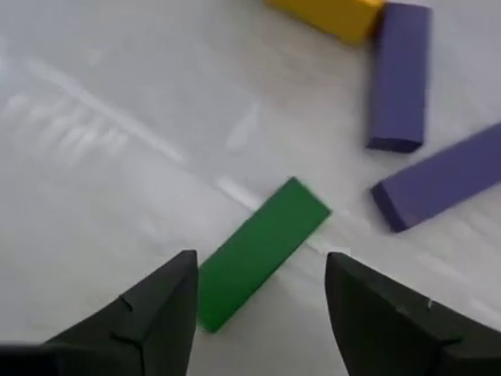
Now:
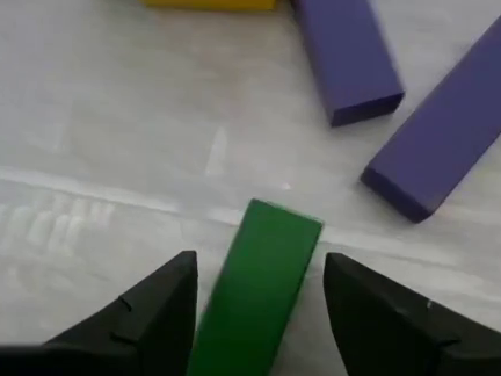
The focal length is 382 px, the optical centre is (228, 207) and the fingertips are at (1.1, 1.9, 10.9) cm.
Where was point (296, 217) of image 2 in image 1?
[314, 200]
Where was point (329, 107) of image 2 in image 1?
[370, 133]
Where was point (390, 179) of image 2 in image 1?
[389, 196]
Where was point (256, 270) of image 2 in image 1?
[261, 236]
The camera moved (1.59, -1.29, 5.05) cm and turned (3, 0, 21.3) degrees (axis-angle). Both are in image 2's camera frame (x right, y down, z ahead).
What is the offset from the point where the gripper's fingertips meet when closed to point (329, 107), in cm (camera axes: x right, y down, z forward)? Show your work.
Same point in image 1: (370, 133)
Lens distortion: small
Corrected for the turn = (370, 133) rotated by (-3, 0, -21.3) degrees = (336, 107)
Shift in x = 336 - 329 = 7 px, too small to triangulate
Depth by eye ≈ 13.2 cm
Right of the camera = (x - centre x) × depth / focal length = (329 - 228) × 13.2 / 382 = 3.5 cm
Down from the camera = (y - centre y) × depth / focal length = (107 - 207) × 13.2 / 382 = -3.5 cm
From the fingertips = (right, down, depth) - fingertips = (3.5, -3.5, 13.2) - (1.1, 1.9, 10.9) = (2.4, -5.4, 2.3) cm
Would closing now pinch that exact spot? no
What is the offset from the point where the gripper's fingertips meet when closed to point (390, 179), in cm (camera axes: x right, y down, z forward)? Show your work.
Same point in image 1: (389, 196)
Lens distortion: small
Corrected for the turn = (389, 196) rotated by (-3, 0, -21.3) degrees = (377, 158)
Shift in y = 158 - 179 = -21 px
Pixels from centre = 158 - 207 = -49 px
Depth = (focal length × move down - pixels from centre × move ahead) / shift = (382 × (-1.29) - (-49) × 5.05) / (-21) = (-492.78 - (-247.45)) / (-21) = -245.33 / (-21) = 11.7 cm
Right of the camera = (x - centre x) × depth / focal length = (390 - 228) × 11.7 / 382 = 5.0 cm
Down from the camera = (y - centre y) × depth / focal length = (179 - 207) × 11.7 / 382 = -0.9 cm
From the fingertips = (right, down, depth) - fingertips = (5.0, -0.9, 11.7) - (1.1, 1.9, 10.9) = (3.9, -2.8, 0.8) cm
Would closing now pinch that exact spot? no
